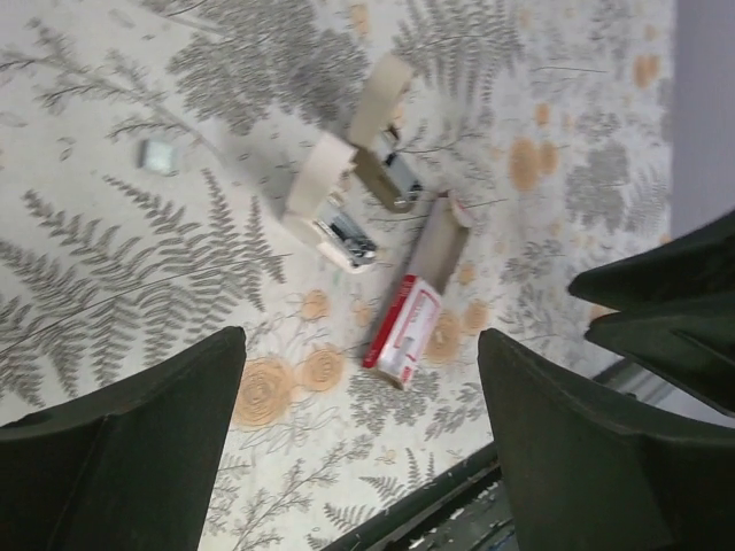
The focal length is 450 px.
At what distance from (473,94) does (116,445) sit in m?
0.34

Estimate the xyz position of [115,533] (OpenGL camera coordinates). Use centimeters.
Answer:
(-4.4, -4.4, -7.7)

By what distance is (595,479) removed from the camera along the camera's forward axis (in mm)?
75

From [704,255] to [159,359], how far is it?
268mm

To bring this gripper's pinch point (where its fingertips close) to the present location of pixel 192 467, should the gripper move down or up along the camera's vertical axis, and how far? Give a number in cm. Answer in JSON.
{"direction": "down", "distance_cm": 2.7}

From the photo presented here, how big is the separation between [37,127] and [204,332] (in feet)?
0.36

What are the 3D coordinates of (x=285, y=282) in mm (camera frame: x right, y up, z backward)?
(-47, -1, -249)

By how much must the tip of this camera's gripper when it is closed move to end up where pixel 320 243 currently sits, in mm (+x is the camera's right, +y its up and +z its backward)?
(-23, 39, -99)

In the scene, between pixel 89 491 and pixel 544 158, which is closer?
pixel 89 491

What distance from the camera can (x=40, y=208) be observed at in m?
0.18

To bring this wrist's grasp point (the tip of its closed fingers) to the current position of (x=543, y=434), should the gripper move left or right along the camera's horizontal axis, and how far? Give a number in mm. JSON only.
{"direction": "right", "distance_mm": 42}

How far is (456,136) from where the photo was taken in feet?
1.08

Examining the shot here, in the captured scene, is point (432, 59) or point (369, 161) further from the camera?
point (432, 59)

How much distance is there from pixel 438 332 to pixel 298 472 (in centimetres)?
13.8

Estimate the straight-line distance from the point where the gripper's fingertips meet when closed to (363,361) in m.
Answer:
0.13

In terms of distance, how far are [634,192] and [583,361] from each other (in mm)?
223

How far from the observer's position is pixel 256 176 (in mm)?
233

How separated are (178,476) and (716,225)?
0.26m

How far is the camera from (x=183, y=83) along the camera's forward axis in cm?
20.7

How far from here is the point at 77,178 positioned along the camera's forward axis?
18.3 cm

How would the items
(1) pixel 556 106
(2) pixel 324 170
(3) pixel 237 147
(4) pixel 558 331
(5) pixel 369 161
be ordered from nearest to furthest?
(2) pixel 324 170 → (3) pixel 237 147 → (5) pixel 369 161 → (1) pixel 556 106 → (4) pixel 558 331

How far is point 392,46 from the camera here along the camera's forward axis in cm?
28.4

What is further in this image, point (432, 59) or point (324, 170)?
point (432, 59)

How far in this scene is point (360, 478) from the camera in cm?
29.4

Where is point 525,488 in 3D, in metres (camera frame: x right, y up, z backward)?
(0.038, -0.051, -0.109)

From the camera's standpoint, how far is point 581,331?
18.90 inches

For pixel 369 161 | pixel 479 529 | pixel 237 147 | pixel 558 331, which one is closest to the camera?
pixel 237 147
